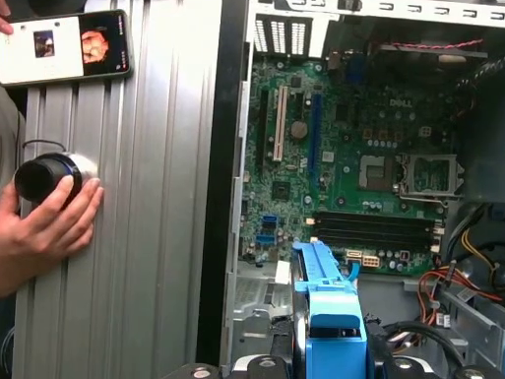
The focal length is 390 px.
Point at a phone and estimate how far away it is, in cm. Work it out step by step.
Pixel: (84, 46)
Endpoints: (60, 17), (65, 80)
Apparent span = sqrt((65 - 60)^2 + (80 - 17)^2) = 63 px
Real span: about 7.5 cm
Distance from the camera = focal length * real span / apparent span = 390 * 7.5 / 63 = 46.4 cm
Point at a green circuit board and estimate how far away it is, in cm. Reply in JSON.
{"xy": [350, 135], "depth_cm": 45.9}
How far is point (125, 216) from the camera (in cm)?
47.6
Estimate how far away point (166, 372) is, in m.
0.480
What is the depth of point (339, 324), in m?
0.137
